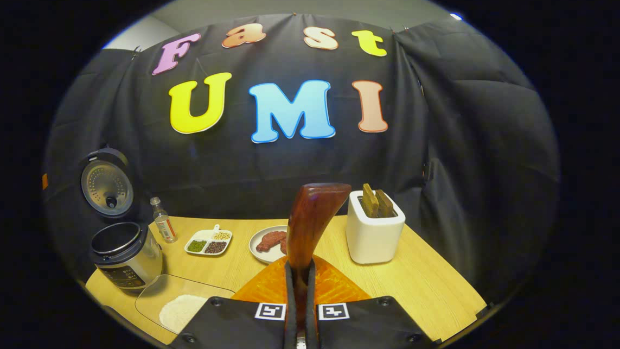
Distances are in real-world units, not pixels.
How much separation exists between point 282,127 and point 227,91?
0.330 metres

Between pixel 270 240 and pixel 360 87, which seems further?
pixel 360 87

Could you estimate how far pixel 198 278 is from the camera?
31.7cm

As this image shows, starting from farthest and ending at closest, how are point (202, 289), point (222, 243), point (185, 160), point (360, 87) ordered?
point (360, 87) > point (185, 160) > point (222, 243) > point (202, 289)

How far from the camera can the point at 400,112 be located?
2.587 feet

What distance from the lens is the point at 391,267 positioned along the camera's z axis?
1.191ft

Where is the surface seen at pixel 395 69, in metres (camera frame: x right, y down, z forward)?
(0.507, -0.697, 0.742)

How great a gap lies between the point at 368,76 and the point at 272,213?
0.929 m

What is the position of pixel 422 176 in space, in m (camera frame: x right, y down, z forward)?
(0.619, 0.003, 0.814)

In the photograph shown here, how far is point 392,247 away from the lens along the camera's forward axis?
0.369 metres

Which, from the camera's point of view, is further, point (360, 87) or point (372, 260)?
point (360, 87)

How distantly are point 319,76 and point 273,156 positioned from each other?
0.489 m

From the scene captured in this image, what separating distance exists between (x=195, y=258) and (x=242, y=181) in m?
0.431

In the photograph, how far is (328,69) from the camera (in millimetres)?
702

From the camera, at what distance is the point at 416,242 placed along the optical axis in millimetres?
444

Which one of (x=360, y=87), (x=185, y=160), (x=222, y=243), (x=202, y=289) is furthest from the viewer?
(x=360, y=87)

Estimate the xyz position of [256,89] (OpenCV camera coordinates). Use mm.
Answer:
(-234, -434, 668)

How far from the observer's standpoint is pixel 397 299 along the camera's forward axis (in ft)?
0.812

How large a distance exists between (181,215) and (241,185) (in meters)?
0.397

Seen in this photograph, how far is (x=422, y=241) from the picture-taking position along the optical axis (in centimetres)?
44.2

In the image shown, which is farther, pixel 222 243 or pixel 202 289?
pixel 222 243

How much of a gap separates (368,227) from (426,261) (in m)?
0.248

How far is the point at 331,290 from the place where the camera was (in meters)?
0.081
